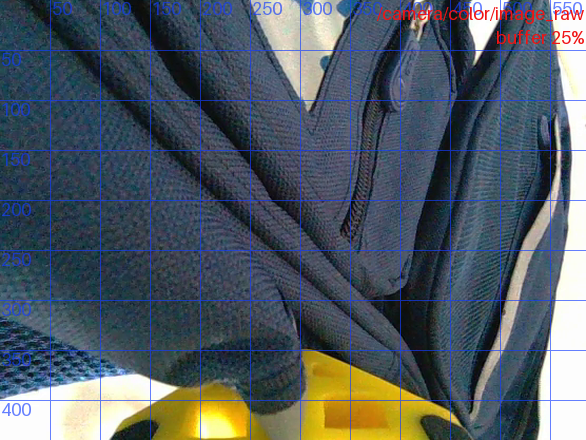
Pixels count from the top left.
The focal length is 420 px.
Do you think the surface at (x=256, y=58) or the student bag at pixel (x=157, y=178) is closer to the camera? The student bag at pixel (x=157, y=178)
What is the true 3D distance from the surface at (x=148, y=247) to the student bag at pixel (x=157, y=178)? ~1.2 cm
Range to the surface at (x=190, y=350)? ~6.4 cm
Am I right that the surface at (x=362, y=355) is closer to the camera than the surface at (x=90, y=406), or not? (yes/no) Yes
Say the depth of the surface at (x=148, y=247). ~6.2 cm
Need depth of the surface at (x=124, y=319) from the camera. ~6.2 cm
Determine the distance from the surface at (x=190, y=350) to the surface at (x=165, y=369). ~0.5 cm
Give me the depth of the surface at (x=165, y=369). ~6.5 cm
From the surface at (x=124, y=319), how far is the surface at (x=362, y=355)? ~7.6 cm
